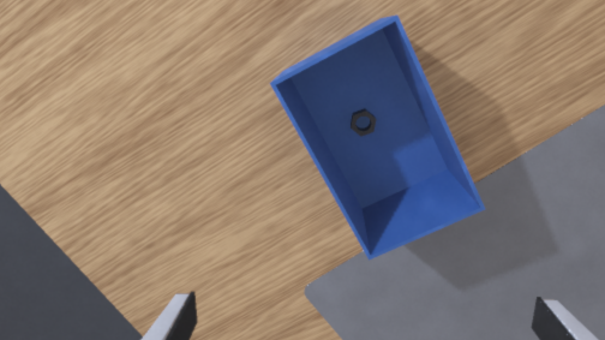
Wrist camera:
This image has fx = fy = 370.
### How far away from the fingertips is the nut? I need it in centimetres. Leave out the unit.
17.2

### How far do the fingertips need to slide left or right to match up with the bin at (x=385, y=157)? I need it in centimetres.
3.4 right

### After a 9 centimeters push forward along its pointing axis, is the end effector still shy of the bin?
Yes

